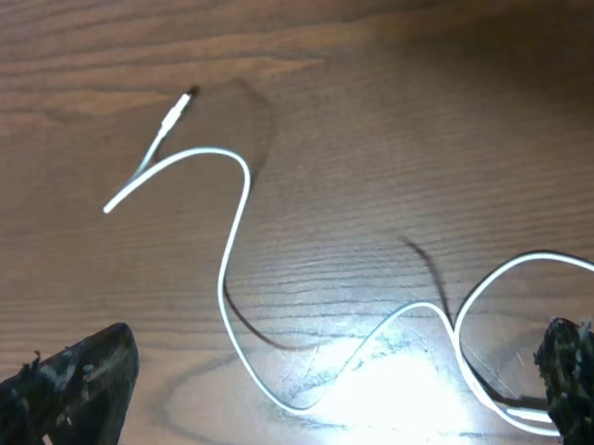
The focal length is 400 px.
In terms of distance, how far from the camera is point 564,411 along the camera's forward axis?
81 mm

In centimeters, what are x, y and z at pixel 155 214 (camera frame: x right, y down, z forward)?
(-9.8, -0.6, 29.0)

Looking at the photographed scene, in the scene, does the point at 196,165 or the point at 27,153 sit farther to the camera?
the point at 27,153

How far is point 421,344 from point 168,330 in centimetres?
17.7

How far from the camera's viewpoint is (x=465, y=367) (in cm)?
23.9

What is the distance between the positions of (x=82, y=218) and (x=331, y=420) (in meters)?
0.229

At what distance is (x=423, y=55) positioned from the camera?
0.753 ft

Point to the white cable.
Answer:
(230,244)

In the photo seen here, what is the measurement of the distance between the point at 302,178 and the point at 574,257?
16.8cm

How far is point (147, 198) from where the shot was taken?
11.44 inches

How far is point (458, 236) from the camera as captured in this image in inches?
9.22

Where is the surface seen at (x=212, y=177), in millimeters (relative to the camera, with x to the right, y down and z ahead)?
(-56, -30, 275)

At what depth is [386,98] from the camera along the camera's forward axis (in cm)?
23.8

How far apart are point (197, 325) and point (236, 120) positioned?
145 mm

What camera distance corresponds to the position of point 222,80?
266 mm

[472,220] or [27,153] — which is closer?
[472,220]

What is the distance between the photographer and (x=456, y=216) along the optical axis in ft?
0.766
